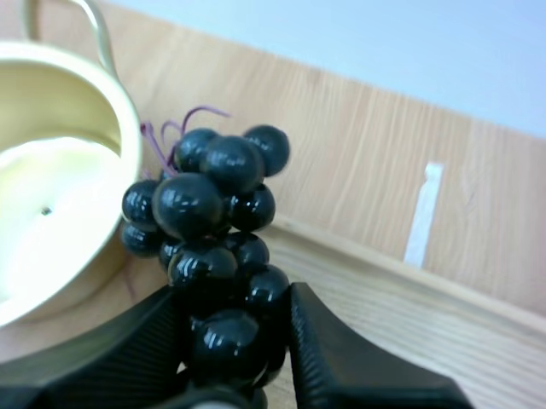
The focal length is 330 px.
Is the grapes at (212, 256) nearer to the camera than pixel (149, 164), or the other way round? Going with the grapes at (212, 256).
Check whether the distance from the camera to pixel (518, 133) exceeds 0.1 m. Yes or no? yes
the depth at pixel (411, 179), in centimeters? Depth: 23.8 cm.
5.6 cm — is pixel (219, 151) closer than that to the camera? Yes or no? no
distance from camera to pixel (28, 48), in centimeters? That's 18.1 cm.
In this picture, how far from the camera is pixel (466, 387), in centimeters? Its depth is about 17.7 cm.
